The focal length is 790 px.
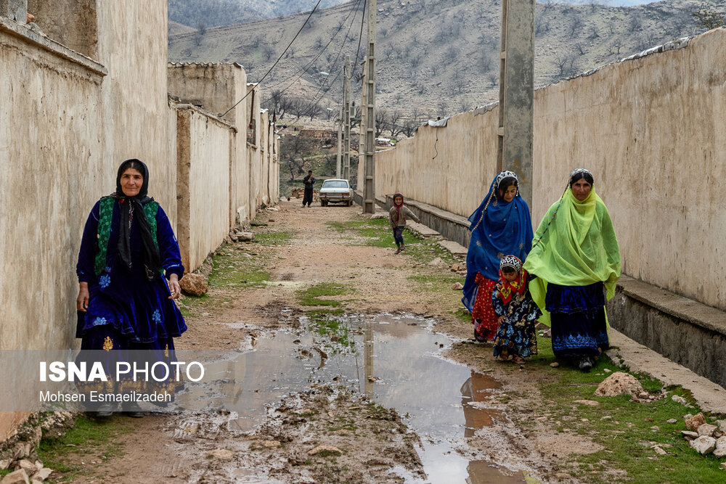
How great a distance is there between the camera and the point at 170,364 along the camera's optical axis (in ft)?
16.5

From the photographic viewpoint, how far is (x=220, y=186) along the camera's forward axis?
564 inches

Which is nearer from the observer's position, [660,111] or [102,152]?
[102,152]

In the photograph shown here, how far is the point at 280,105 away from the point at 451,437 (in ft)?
242

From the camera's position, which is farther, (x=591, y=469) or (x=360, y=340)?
(x=360, y=340)

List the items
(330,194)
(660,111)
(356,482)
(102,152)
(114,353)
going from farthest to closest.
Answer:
(330,194) > (660,111) > (102,152) > (114,353) > (356,482)

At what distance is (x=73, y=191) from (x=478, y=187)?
35.7ft

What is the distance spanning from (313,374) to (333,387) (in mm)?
409

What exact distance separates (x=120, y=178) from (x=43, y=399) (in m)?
1.35

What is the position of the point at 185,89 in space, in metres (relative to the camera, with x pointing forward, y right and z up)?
(18.27, -4.09, 3.51)

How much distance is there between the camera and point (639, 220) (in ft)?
23.6

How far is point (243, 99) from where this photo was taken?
19406 mm

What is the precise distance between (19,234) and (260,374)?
7.79 ft

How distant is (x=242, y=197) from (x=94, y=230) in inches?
595

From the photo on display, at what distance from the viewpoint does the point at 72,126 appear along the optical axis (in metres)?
4.89

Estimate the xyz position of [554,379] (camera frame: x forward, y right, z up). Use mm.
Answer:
(5859, 1414, -1014)

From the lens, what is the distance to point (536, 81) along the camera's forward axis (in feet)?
236

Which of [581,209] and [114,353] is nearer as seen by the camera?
[114,353]

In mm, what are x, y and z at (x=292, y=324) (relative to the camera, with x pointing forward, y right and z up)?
(7848, -694, -820)

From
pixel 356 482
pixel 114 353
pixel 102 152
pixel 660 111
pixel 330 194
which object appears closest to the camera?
pixel 356 482

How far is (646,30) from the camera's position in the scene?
261ft

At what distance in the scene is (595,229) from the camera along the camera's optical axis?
240 inches

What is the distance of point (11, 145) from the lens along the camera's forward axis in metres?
3.83
